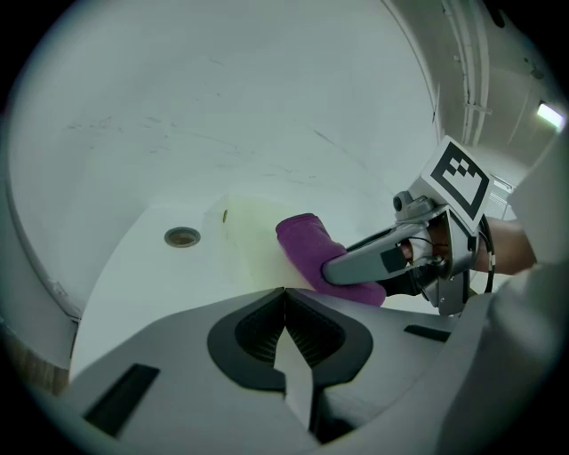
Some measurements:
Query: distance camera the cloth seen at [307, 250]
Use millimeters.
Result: 143 mm
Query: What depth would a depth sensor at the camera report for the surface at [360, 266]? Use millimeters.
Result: 109 mm
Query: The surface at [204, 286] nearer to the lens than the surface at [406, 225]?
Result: no
